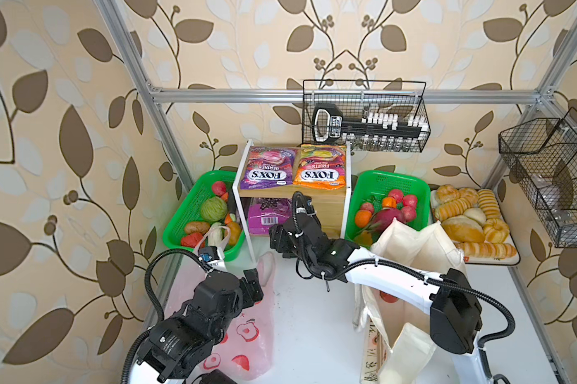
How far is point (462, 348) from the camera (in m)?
0.496
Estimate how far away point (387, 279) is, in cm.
56.5
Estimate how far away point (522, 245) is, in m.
1.051
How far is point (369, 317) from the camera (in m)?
0.626
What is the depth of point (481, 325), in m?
0.559
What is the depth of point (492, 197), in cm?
116.4
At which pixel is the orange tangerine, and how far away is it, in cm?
(363, 216), 107.5 cm
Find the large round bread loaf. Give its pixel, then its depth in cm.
(461, 227), 104.4 cm
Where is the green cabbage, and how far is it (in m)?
(214, 209), 1.058 m
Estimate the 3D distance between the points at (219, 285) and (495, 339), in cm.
46.8
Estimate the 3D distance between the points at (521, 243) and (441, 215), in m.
0.276
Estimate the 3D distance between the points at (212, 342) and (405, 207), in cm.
82.6
